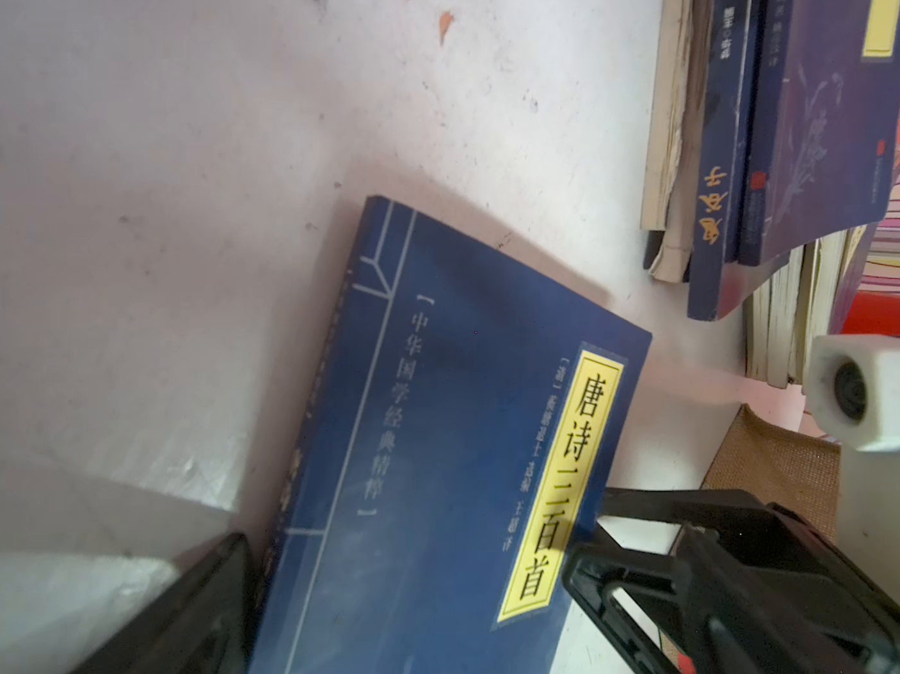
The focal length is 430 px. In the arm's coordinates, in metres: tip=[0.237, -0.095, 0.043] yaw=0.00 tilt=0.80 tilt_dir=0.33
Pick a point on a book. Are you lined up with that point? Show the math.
Book: at (441, 469)
Going straight down, the gripper lands at: (390, 501)
Error right in the picture ≈ 0.016 m
Error up in the picture ≈ 0.002 m
Picture right, in the arm's axes = (cos(yaw), sin(yaw)) = (cos(0.00), sin(0.00)) = (1.000, 0.000)
Picture up, in the arm's axes = (-sin(yaw), cos(yaw)) = (0.000, 1.000)
Move = error right * picture right + error up * picture up = 0.016 * (1.000, 0.000) + 0.002 * (0.000, 1.000) = (0.016, 0.002) m
New position = tip + move = (0.237, -0.095) + (0.016, 0.002) = (0.253, -0.093) m
Distance to move = sqrt(0.016^2 + 0.002^2) = 0.016 m
Lined up (within 0.02 m)? 0.016 < 0.02, so yes
